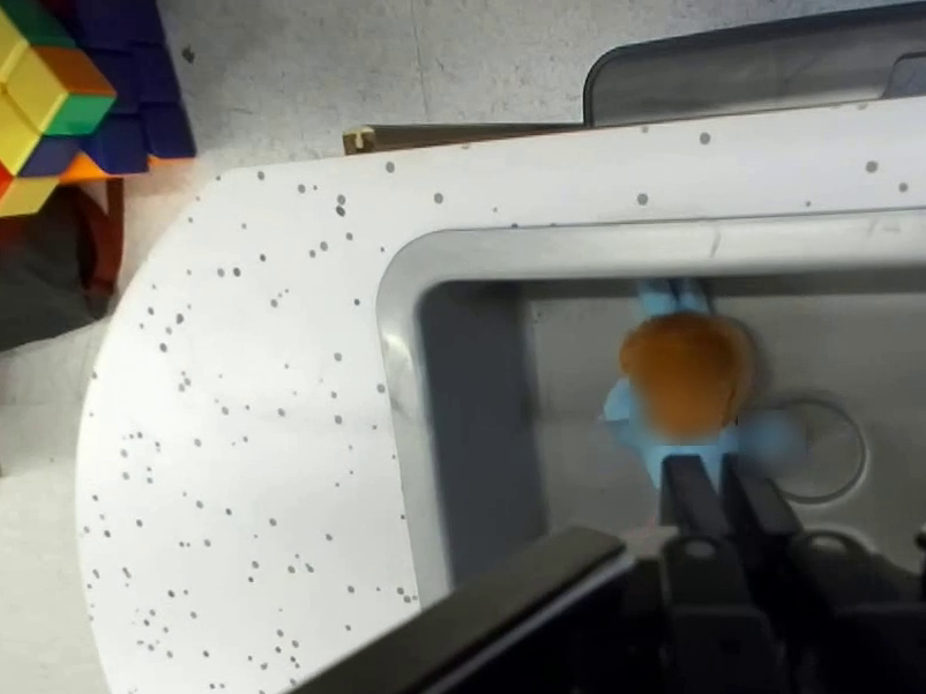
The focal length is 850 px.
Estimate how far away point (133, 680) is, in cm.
37.6
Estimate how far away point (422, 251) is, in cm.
26.0
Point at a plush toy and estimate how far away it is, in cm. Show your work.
Position in the image: (679, 394)
Endpoints: (612, 429), (752, 350)
Size in pixels = √((752 - 612)² + (429 - 350)²) = 161 px
Physical size ≈ 5.5 cm
Distance = focal length × physical size / size in pixels = 850 × 5.5 / 161 = 29.0 cm
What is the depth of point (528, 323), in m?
0.319
